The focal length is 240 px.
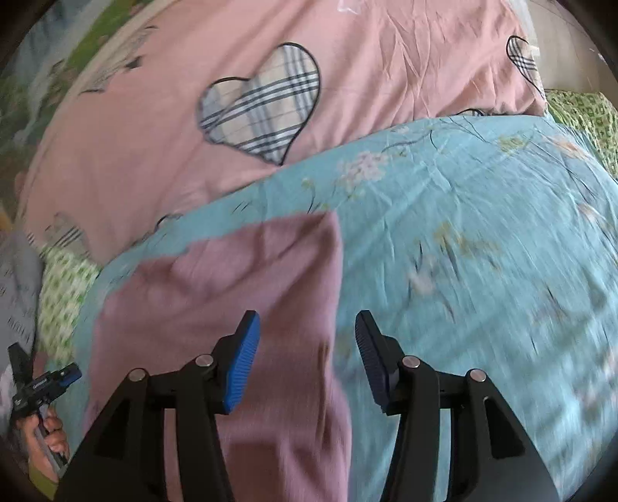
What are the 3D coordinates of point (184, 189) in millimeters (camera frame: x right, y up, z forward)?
(-210, 114, 358)

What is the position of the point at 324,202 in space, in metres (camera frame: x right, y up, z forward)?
(0.020, 0.061, 0.270)

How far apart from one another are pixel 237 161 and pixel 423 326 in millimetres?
340

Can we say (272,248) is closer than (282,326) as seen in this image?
No

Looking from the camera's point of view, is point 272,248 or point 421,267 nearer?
point 421,267

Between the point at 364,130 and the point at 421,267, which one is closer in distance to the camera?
the point at 421,267

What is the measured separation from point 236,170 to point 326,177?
0.158 metres

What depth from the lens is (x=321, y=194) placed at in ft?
0.914

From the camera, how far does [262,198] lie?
319 mm

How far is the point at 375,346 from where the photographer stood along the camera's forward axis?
0.085 meters

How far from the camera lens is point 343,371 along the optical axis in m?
0.173

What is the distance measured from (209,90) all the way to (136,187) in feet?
0.692

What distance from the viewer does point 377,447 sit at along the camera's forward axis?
4.64 inches

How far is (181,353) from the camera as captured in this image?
0.225 m

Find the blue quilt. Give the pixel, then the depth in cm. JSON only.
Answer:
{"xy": [483, 239], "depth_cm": 17.0}

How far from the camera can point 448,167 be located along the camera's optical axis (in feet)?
0.763

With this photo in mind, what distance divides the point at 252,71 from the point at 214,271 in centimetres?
28.5

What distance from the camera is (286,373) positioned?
16.4cm
